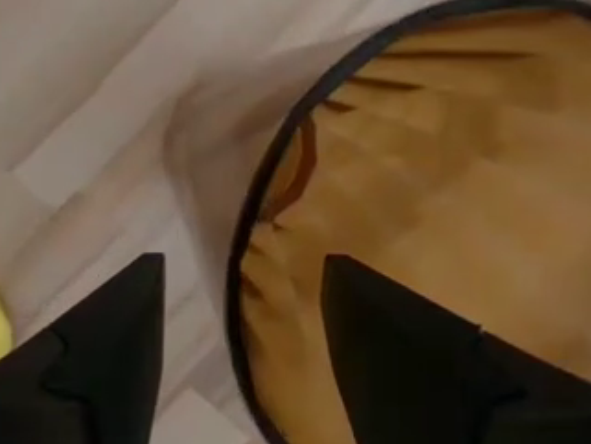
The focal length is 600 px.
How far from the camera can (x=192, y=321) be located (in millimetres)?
259

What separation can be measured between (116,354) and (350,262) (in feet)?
0.165

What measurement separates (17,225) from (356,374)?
0.568 ft

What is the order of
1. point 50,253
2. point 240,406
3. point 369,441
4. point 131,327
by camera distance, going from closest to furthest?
point 131,327, point 369,441, point 50,253, point 240,406

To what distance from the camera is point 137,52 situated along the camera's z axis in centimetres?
22.3

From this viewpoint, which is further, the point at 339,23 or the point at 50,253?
the point at 339,23

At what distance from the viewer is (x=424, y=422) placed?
0.078 m

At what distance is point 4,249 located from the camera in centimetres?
22.3

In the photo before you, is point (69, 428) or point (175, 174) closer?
point (69, 428)

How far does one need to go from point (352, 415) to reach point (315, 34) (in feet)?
0.597

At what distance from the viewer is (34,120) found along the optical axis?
21.5cm

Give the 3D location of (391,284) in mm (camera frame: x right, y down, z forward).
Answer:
(14, 10, 97)

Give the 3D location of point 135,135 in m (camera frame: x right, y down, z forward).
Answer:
(-0.064, -0.034, 0.230)

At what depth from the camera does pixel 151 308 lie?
0.084 m

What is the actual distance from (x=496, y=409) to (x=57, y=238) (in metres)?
0.202

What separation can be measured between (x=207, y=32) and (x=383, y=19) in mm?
77

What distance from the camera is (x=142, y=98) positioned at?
0.228 m

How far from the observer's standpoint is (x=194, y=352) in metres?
0.263

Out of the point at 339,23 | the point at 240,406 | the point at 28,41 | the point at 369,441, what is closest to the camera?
the point at 369,441

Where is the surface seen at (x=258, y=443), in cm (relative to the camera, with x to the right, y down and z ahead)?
(-1.8, 10.3, 28.7)

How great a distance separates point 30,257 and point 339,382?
166 mm

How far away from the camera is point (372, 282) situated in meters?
0.097

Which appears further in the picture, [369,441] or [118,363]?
[369,441]
